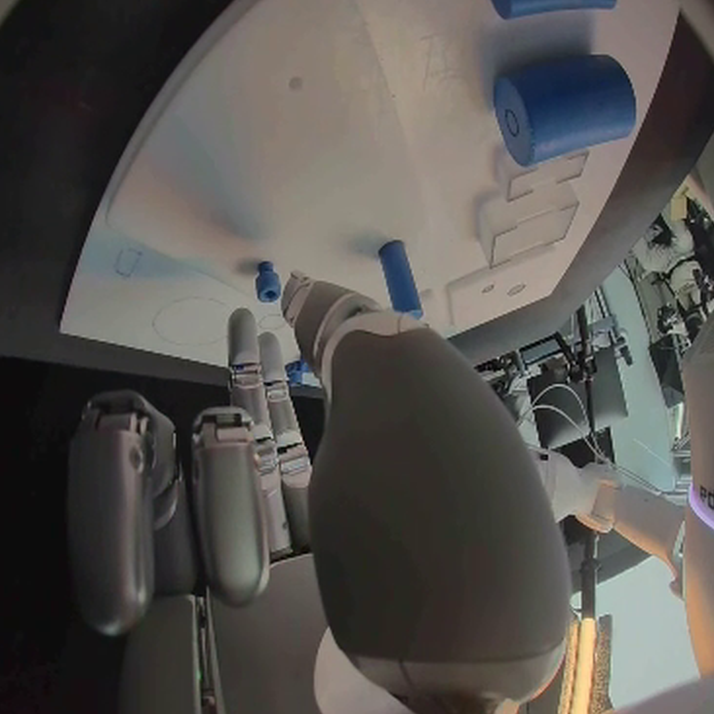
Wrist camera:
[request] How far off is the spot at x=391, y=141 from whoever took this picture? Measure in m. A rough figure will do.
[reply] around 0.11 meters
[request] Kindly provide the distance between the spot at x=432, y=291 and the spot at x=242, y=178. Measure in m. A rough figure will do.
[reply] around 0.19 meters
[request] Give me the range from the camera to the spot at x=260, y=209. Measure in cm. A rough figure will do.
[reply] around 12 centimeters
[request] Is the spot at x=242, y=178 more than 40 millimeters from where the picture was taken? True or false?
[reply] true
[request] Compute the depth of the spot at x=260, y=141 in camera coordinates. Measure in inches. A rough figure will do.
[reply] around 3 inches
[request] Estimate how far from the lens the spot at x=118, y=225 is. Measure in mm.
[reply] around 81 millimeters
